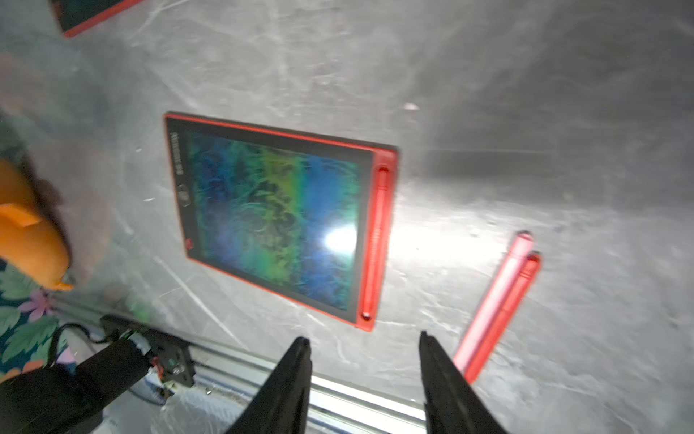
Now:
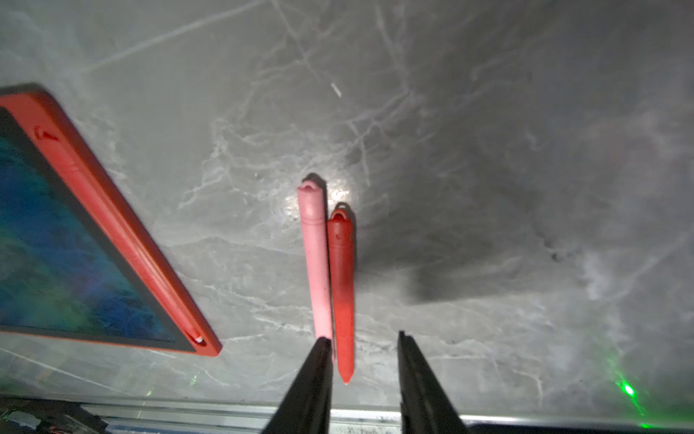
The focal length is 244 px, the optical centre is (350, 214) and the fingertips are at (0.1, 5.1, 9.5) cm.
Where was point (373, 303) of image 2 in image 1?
[523, 324]
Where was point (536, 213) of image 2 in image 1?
[667, 291]
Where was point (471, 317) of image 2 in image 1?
[596, 355]
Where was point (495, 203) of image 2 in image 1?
[641, 278]
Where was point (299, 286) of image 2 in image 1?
[473, 296]
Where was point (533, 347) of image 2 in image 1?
[640, 396]
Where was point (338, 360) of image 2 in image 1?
[470, 363]
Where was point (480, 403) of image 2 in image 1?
out of view
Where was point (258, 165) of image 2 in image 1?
[496, 217]
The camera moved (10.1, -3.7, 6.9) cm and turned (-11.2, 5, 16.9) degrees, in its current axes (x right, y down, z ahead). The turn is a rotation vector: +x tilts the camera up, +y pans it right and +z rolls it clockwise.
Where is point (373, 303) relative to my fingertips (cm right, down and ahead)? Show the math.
In image 1: (523, 324)
Lens distortion: small
Without the rotation = (523, 324) rotated by (11.2, -5, -16.9) degrees = (501, 221)
Shift in x = 501 - 373 = 128 px
Pixels from centre = 501 - 350 = 151 px
Depth = (focal length · move right - pixels from centre · move ahead) / shift = (244 · 10.1 - 151 · 6.9) / 128 = (2464.4 - 1041.9) / 128 = 1422.5 / 128 = 11.1 cm
Right of the camera ≈ 1.1 cm
Down from the camera ≈ 3.8 cm
From the fingertips = (right, down, depth) - fingertips = (1.1, 3.8, 11.1) - (0.1, 5.1, 9.5) = (1.0, -1.3, 1.6) cm
Between the fingers? no
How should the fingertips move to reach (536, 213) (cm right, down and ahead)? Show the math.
In image 1: (667, 291)
Lens distortion: small
Without the rotation = (667, 291) rotated by (11.2, -5, -16.9) degrees = (615, 155)
Shift in x = 615 - 536 = 79 px
Pixels from centre = 615 - 350 = 265 px
Depth = (focal length · move right - pixels from centre · move ahead) / shift = (244 · 10.1 - 265 · 6.9) / 79 = (2464.4 - 1828.5) / 79 = 635.9 / 79 = 8.0 cm
Right of the camera = (x - centre x) · depth / focal length = (536 - 350) · 8.0 / 244 = 6.1 cm
Down from the camera = (y - centre y) · depth / focal length = (213 - 214) · 8.0 / 244 = 0.0 cm
From the fingertips = (right, down, depth) - fingertips = (6.1, 0.0, 8.0) - (0.1, 5.1, 9.5) = (6.0, -5.1, -1.5) cm
Between the fingers? no
